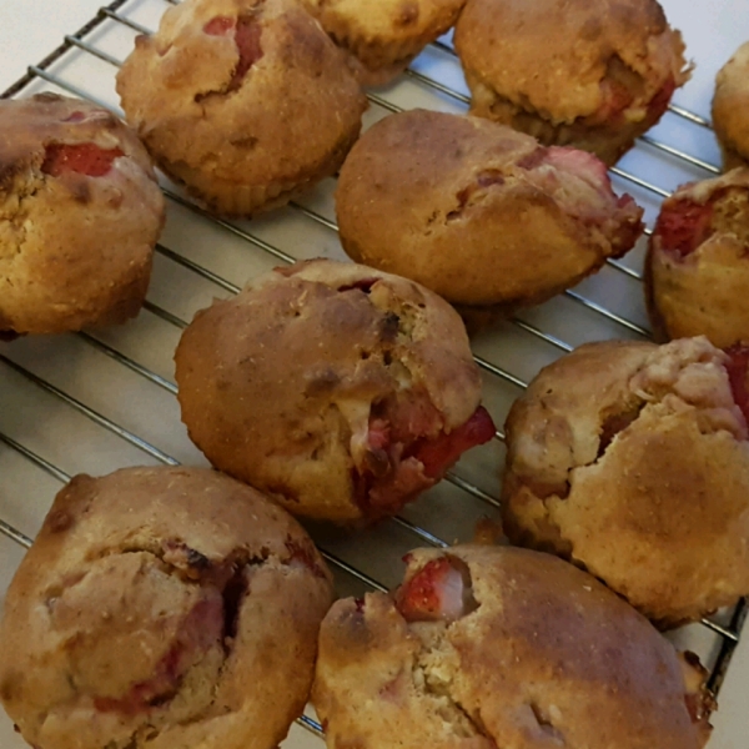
would the muffin seen at (332, 390) be more than 5cm across
Write 1 for yes and 0 for no.
1
What does the red strawberry chunk seen at (174, 660) measure lengthwise? In centimetres, please.
3.1
The muffin seen at (332, 390) — depth? In centimetres, please.
30.5
